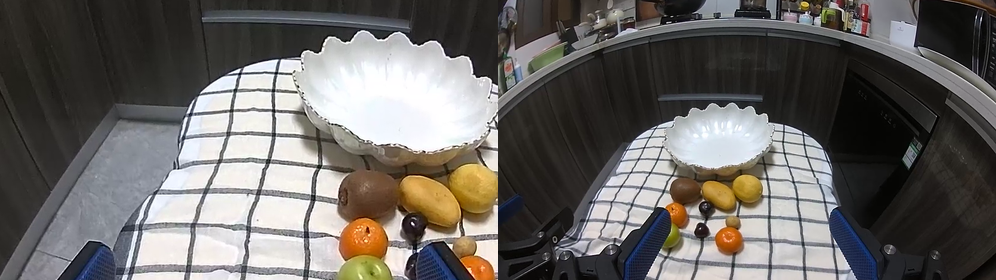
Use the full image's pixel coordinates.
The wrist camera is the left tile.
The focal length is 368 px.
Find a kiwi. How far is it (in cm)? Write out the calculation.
Pixel: (367, 194)
Edge pixels: (337, 195), (398, 195)
Size in the image = 398 − 337 = 61 px
Physical size ≈ 6.4 cm
Distance from the camera = focal length × physical size / size in the image = 368 × 6.4 / 61 = 38.6 cm
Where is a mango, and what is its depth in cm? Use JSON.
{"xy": [430, 200], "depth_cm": 35.7}
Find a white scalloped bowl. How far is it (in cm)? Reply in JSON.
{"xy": [396, 99], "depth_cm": 54.2}
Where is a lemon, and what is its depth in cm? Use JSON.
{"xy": [474, 188], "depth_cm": 35.0}
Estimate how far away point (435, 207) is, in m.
0.354
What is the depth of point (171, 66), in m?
1.139
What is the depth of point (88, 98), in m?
1.110
